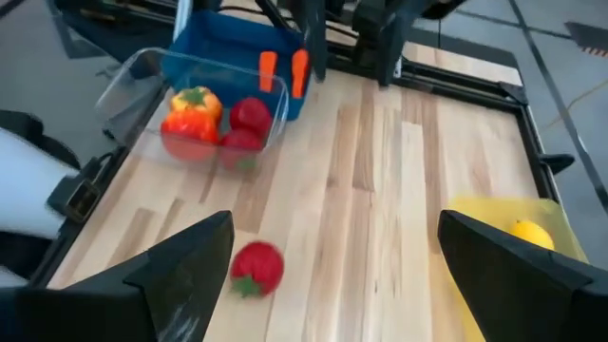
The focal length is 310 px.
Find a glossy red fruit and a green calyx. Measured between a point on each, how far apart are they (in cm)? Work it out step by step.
Glossy red fruit: pixel (256, 269), depth: about 36.3 cm
Green calyx: pixel (245, 286), depth: about 36.2 cm
Difference across the image: about 2.4 cm
Depth difference = 36.3 - 36.2 = 0.1 cm
Total distance = sqrt(difference across the image^2 + depth difference^2) = sqrt(2.4^2 + 0.1^2) = 2.4 cm
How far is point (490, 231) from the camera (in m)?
0.087
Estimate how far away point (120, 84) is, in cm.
45.1
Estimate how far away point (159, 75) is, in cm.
52.2
